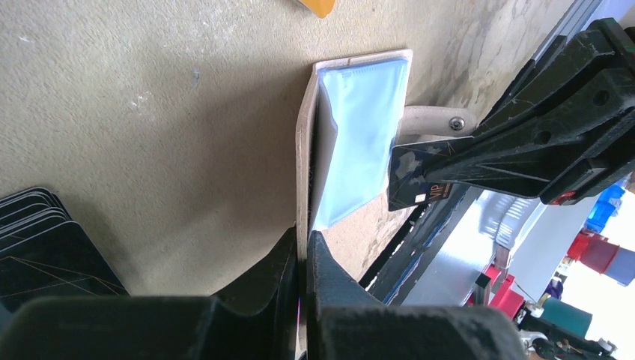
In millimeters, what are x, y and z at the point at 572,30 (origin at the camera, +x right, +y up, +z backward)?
(349, 212, -444)

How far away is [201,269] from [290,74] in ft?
0.336

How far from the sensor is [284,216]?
185 mm

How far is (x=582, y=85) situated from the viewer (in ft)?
0.580

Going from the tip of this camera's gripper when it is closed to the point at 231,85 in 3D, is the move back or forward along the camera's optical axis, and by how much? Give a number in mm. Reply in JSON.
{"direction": "back", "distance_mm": 20}

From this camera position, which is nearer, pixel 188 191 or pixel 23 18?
pixel 23 18

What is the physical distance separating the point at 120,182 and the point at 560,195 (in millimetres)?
251

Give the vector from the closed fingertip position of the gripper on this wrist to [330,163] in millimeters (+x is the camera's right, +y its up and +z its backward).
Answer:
(12, 34, -24)

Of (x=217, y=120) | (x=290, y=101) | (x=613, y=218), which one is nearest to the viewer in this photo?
(x=217, y=120)

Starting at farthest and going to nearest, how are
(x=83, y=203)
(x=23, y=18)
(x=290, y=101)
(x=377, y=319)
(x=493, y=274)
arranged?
(x=493, y=274) > (x=290, y=101) > (x=83, y=203) > (x=23, y=18) > (x=377, y=319)

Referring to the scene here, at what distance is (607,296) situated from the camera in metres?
2.193

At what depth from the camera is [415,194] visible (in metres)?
0.253

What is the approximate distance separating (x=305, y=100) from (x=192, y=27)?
60mm

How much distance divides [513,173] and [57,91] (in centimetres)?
24.2

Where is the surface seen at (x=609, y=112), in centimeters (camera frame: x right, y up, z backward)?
(14.0, 3.4, -15.5)

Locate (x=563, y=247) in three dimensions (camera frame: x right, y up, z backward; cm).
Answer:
(166.9, -45.0, -220.4)

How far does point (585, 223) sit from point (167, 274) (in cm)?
298.2

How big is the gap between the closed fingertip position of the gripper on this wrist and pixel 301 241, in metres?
0.025

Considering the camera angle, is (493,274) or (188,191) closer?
(188,191)

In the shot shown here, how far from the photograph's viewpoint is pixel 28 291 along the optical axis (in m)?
0.097

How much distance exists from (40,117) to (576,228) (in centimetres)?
285.8

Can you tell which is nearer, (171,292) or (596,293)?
(171,292)

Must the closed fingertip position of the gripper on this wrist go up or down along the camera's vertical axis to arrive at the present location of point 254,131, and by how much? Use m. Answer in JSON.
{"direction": "up", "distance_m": 0.047}

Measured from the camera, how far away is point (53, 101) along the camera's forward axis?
0.091 m

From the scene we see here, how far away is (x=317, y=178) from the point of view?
0.574 feet

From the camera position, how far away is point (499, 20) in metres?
0.281

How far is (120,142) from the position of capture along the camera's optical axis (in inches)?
4.25
